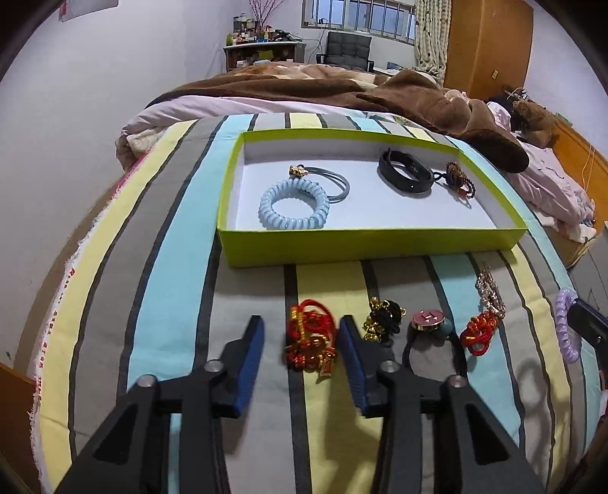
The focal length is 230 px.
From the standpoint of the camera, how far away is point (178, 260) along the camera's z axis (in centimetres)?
14.9

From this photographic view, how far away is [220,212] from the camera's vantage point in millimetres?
133

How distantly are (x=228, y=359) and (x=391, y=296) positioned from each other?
105 millimetres

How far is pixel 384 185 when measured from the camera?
0.21 meters

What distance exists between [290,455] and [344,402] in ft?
0.13

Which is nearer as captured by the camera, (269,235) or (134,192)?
(269,235)

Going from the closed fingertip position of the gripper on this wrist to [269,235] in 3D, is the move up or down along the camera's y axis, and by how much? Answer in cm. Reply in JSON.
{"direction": "up", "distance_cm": 4.9}

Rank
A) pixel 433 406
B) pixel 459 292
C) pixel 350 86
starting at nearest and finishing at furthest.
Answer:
pixel 433 406
pixel 459 292
pixel 350 86

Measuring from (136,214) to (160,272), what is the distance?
8.5 cm

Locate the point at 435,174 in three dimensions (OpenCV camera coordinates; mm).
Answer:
(165, -106, 235)

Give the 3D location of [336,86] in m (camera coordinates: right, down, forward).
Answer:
(0.117, -0.560, 0.586)

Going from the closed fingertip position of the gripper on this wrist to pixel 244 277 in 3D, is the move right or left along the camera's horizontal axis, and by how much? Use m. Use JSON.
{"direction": "left", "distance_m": 0.034}

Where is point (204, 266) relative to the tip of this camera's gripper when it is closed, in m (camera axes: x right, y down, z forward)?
(-0.063, -0.031, 0.017)

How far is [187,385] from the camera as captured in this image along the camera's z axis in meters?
0.07

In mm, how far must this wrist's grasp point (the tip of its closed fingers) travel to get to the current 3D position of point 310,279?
28

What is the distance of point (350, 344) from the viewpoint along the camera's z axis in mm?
92

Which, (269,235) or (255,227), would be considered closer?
(269,235)

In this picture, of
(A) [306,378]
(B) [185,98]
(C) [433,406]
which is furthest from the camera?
(B) [185,98]

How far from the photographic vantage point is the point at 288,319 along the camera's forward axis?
128 mm

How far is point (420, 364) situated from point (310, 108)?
538 mm

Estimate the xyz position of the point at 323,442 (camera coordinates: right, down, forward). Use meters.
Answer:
(0.011, 0.088, 0.089)

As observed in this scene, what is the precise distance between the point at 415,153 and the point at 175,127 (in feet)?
1.22

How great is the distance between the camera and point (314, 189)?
0.589 ft

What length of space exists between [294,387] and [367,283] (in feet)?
0.26

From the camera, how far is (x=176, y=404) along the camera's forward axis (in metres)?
0.06

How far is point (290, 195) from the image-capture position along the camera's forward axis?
0.19 metres
